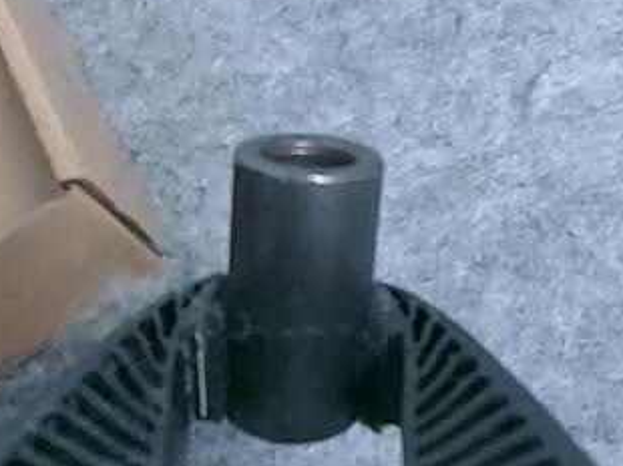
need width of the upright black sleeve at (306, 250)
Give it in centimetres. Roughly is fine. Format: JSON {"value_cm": 2}
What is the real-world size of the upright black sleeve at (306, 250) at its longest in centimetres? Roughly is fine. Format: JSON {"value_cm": 4}
